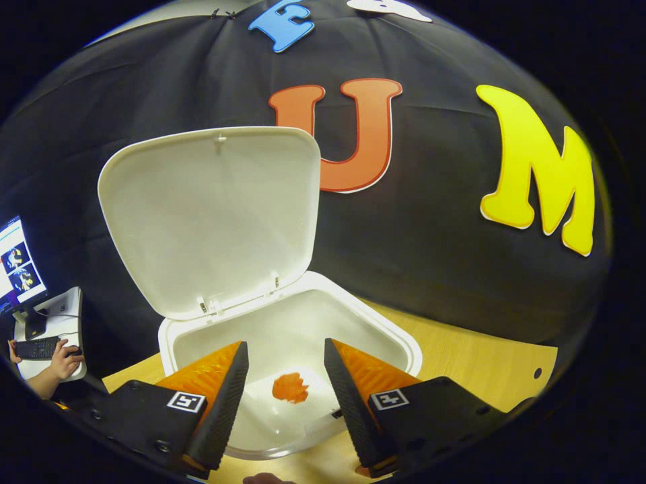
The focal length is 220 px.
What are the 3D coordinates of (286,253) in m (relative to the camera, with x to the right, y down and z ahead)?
(-0.042, 0.015, 0.243)

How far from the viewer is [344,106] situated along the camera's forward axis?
40.1 centimetres

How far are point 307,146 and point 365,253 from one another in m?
0.367

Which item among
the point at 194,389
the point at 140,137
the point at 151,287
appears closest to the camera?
the point at 194,389

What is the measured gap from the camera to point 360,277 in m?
0.555

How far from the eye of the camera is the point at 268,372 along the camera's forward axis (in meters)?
0.330

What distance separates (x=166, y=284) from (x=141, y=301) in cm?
57.6

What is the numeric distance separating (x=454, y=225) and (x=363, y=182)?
218 millimetres

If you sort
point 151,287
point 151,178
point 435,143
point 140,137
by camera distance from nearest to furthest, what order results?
point 151,178, point 151,287, point 435,143, point 140,137

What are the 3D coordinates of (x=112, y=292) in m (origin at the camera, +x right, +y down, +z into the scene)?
(-0.749, 0.206, 0.476)

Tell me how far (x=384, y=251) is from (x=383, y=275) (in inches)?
2.96

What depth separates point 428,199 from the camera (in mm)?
387

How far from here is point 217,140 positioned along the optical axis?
5.40 inches

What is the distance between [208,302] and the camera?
199 mm

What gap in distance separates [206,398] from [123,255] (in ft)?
0.481

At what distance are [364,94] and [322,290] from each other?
459mm

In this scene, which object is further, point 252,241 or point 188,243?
point 252,241

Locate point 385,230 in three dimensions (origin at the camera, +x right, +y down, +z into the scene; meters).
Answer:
(0.140, -0.030, 0.464)

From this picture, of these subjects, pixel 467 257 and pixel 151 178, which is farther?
pixel 467 257

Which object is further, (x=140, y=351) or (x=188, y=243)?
(x=140, y=351)

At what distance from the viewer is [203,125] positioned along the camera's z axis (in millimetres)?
525

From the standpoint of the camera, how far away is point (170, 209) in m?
0.137

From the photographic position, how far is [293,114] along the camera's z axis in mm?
464
